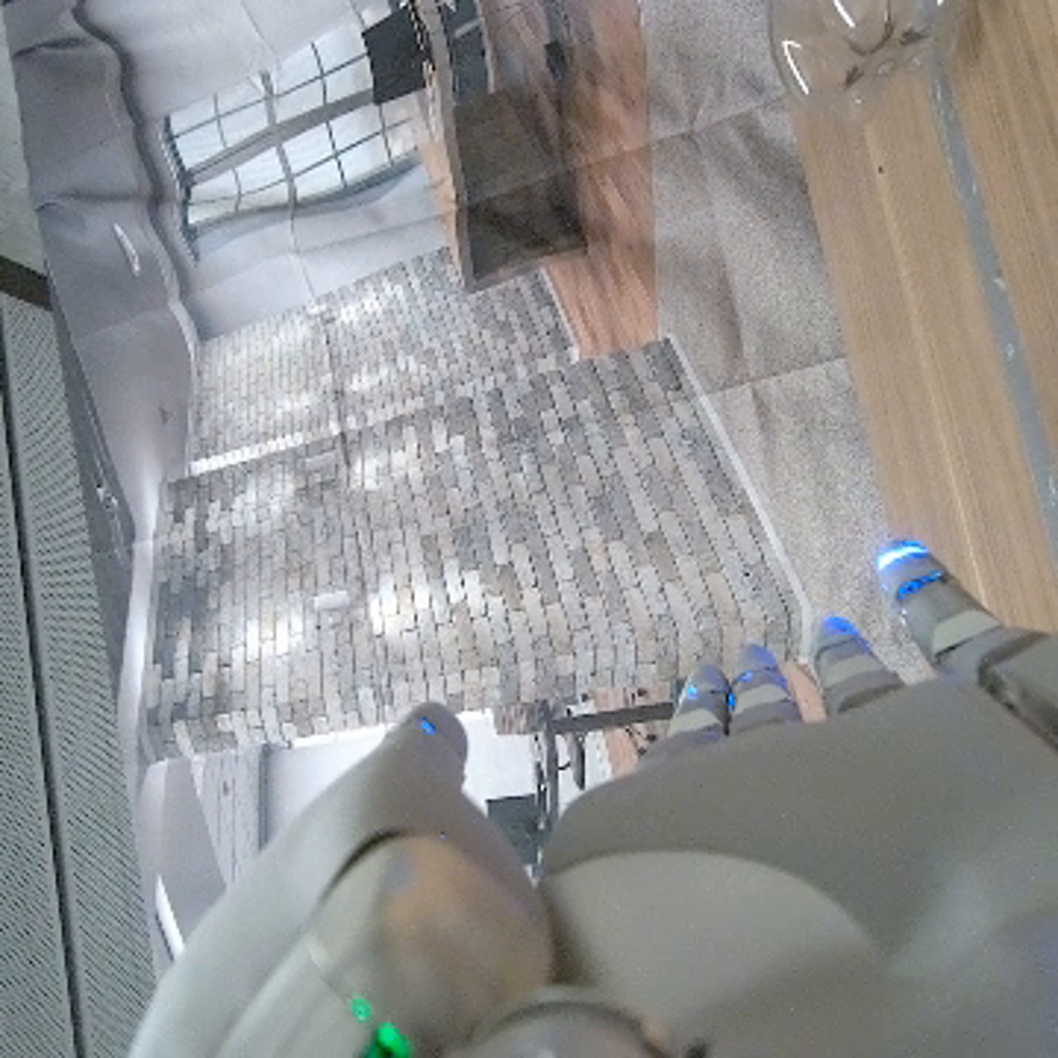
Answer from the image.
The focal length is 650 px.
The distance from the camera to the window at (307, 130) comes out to 68.4 cm.
